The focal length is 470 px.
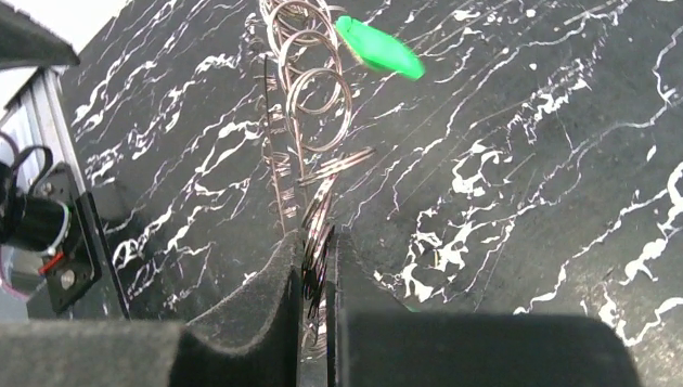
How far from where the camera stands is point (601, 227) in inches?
11.29

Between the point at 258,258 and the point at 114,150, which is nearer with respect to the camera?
the point at 258,258

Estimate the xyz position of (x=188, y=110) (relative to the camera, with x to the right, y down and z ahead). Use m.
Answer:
(-0.170, -0.093, 0.520)

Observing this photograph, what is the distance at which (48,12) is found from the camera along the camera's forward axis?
2.186 feet

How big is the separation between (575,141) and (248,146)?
0.285 metres

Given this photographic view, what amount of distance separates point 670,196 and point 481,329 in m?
0.303

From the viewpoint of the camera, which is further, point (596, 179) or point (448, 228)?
point (448, 228)

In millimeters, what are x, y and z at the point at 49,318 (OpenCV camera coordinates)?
(-321, 137, 514)

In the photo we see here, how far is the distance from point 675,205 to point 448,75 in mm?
182

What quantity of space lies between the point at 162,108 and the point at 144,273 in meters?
0.195

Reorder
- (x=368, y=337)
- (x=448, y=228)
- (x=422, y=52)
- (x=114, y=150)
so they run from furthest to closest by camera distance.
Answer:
1. (x=114, y=150)
2. (x=422, y=52)
3. (x=448, y=228)
4. (x=368, y=337)

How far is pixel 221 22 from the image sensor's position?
54.5 cm

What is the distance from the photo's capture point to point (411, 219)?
34.9 cm

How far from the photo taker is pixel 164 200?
1.605 feet

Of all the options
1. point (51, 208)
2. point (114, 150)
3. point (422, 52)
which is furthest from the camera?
point (114, 150)

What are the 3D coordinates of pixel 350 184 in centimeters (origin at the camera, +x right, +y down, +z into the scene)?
(0.7, -0.7, 38.5)

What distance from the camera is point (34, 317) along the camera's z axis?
0.529 meters

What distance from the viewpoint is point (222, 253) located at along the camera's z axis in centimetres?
42.6

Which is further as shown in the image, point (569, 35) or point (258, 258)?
point (258, 258)

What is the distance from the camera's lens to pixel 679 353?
0.817ft

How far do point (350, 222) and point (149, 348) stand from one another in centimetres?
34.0

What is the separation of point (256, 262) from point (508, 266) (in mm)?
207

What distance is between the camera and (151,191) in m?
0.504
